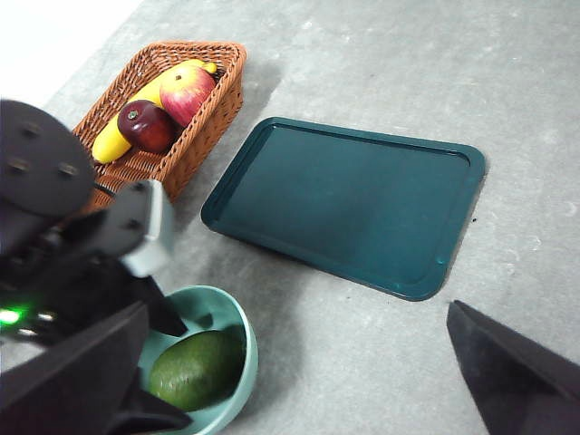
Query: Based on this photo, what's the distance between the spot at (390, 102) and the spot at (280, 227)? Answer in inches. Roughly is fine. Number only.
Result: 7
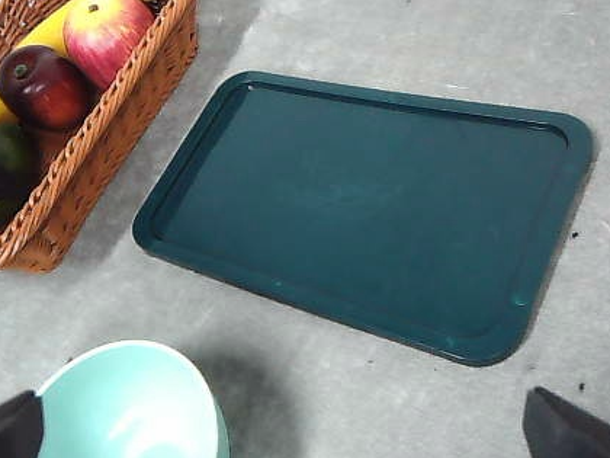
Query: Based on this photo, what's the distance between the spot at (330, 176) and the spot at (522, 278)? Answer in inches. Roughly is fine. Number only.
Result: 5
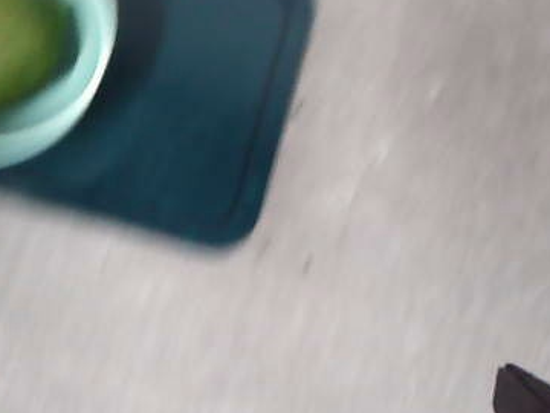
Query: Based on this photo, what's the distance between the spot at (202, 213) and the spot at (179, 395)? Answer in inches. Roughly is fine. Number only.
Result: 4
